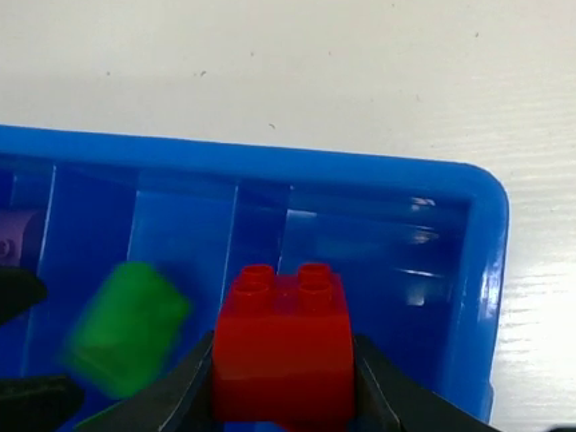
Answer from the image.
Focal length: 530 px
Query: Measure the width of the green brick at (122, 340) from the image.
Result: 3.9 cm
Query: How far is the red lego at (282, 340) from me, looking through this camera?
Result: 12.1 cm
Query: how far away is the green brick at (122, 340) from the camera in this shot
Result: 21.3 cm
